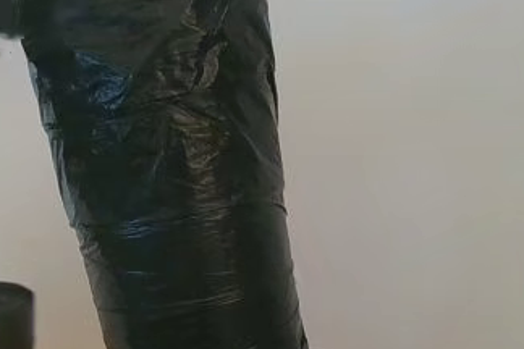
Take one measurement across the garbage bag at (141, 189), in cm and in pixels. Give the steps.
Real span ≈ 4.5 cm
Endpoints: (65, 202), (280, 166)
Span in the image = sqrt((280 - 65)^2 + (202 - 166)^2) = 218 px
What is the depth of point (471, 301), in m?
0.38
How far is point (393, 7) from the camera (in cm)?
35.7
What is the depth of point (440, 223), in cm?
38.0
